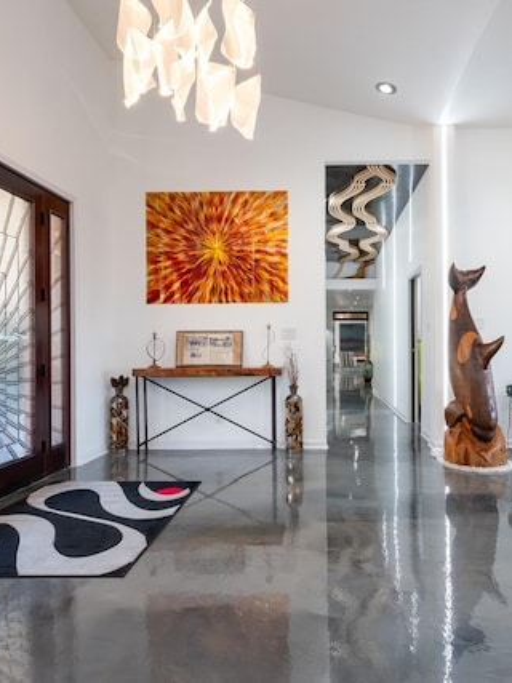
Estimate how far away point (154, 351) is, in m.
5.539
